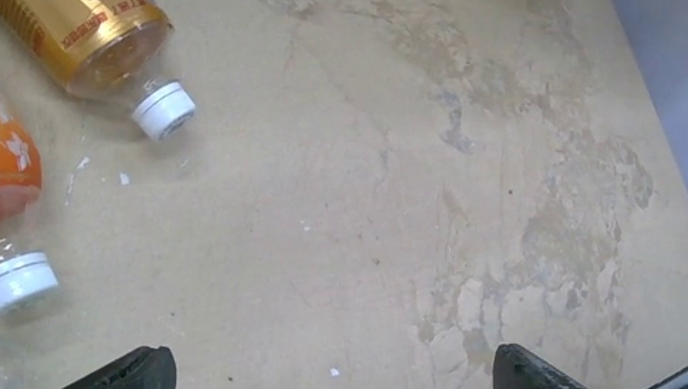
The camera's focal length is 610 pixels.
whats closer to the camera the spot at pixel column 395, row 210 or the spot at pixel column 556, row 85 The spot at pixel column 395, row 210.
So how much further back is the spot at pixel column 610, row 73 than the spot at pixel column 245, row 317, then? 343 mm.
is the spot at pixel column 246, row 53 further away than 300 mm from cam Yes.
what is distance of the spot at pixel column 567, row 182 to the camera 568 mm.
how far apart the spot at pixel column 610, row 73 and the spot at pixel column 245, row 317 534 mm.
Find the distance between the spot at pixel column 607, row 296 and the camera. 539 mm.
